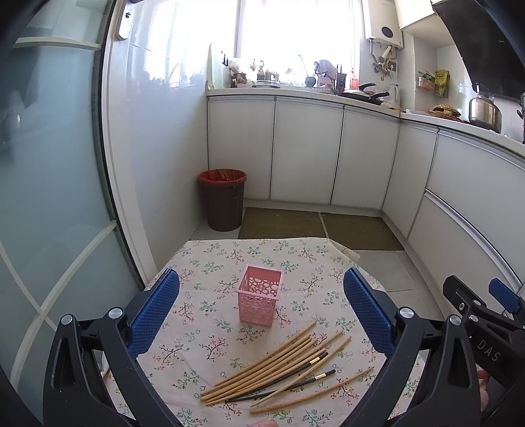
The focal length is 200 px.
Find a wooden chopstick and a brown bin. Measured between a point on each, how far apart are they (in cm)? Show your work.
Wooden chopstick: pixel (348, 338), depth ≈ 32.7 cm
Brown bin: pixel (221, 186), depth ≈ 97.7 cm
Offset in the image plane ≈ 54.4 cm
Depth offset = 97.7 - 32.7 = 65.0 cm
Distance = sqrt(offset in the image plane^2 + depth offset^2) = sqrt(54.4^2 + 65.0^2) = 84.8 cm
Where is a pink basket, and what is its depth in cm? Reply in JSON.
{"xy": [259, 286], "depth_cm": 40.0}
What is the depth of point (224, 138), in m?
1.143
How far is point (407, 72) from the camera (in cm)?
102.4
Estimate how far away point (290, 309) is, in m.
0.408
